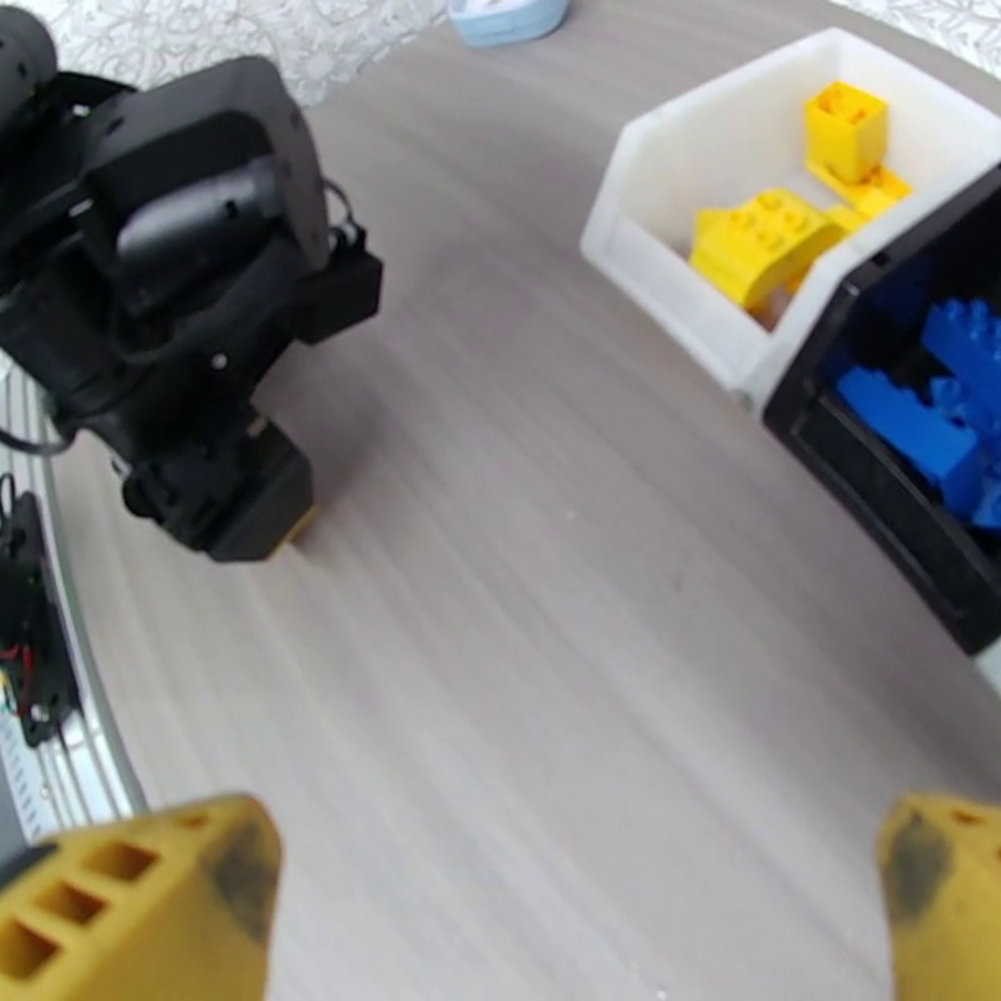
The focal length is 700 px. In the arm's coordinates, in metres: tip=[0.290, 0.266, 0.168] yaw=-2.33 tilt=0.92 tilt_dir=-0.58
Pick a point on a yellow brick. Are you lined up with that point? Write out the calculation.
Yellow brick: at (847, 116)
Where the gripper would land if it went straight down: (696, 816)
Error right in the picture ≈ 0.104 m
Error up in the picture ≈ 0.292 m
Picture right, in the arm's axes = (cos(yaw), sin(yaw)) = (cos(-2.33), sin(-2.33)) = (-0.688, -0.725)
Picture up, in the arm's axes = (-sin(yaw), cos(yaw)) = (0.725, -0.688)
Move = error right · picture right + error up · picture up = 0.104 · (-0.688, -0.725) + 0.292 · (0.725, -0.688) = (0.140, -0.276) m
Target = tip + move = (0.290, 0.266) + (0.140, -0.276) = (0.430, -0.010) m
Distance to move = √(0.140² + (-0.276)²) = 0.309 m
Lined up (within 0.02 m)? 0.309 ≥ 0.02, so no
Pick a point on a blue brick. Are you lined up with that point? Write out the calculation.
Blue brick: at (914, 428)
Where the gripper would land if it went straight down: (696, 816)
Error right in the picture ≈ 0.087 m
Error up in the picture ≈ 0.121 m
Picture right, in the arm's axes = (cos(yaw), sin(yaw)) = (cos(-2.33), sin(-2.33)) = (-0.688, -0.725)
Picture up, in the arm's axes = (-sin(yaw), cos(yaw)) = (0.725, -0.688)
Move = error right · picture right + error up · picture up = 0.087 · (-0.688, -0.725) + 0.121 · (0.725, -0.688) = (0.028, -0.146) m
Target = tip + move = (0.290, 0.266) + (0.028, -0.146) = (0.318, 0.120) m
Distance to move = √(0.028² + (-0.146)²) = 0.149 m
Lined up (within 0.02 m)? 0.149 ≥ 0.02, so no
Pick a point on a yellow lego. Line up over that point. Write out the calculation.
Yellow lego: at (754, 247)
Where the gripper would land if it went straight down: (696, 816)
Error right in the picture ≈ 0.042 m
Error up in the picture ≈ 0.205 m
Picture right, in the arm's axes = (cos(yaw), sin(yaw)) = (cos(-2.33), sin(-2.33)) = (-0.688, -0.725)
Picture up, in the arm's axes = (-sin(yaw), cos(yaw)) = (0.725, -0.688)
Move = error right · picture right + error up · picture up = 0.042 · (-0.688, -0.725) + 0.205 · (0.725, -0.688) = (0.120, -0.171) m
Target = tip + move = (0.290, 0.266) + (0.120, -0.171) = (0.410, 0.095) m
Distance to move = √(0.120² + (-0.171)²) = 0.209 m
Lined up before moving (within 0.02 m)? 0.209 ≥ 0.02, so no
